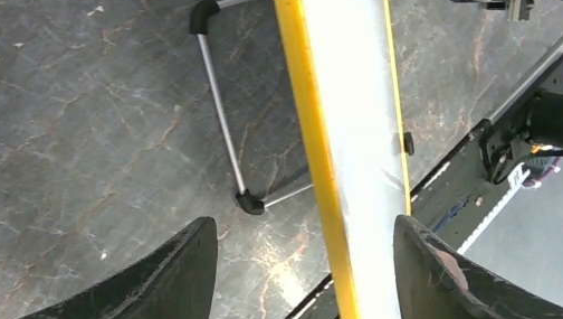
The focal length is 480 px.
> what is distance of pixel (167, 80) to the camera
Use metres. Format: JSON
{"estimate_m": 0.314}
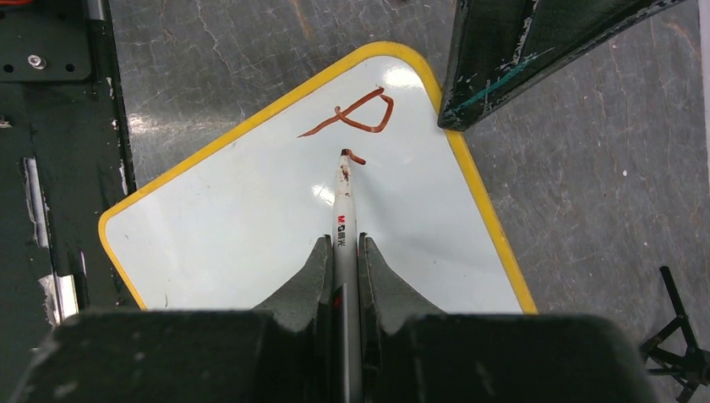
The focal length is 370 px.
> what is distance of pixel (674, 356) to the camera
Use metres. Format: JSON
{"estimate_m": 0.430}
